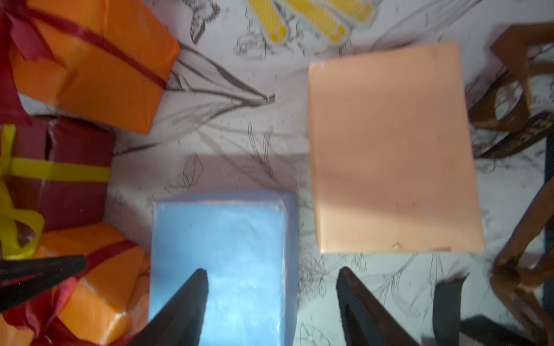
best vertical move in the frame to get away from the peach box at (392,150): down
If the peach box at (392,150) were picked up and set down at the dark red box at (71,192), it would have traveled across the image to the left.
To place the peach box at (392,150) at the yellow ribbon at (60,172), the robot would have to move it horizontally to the left in the image.
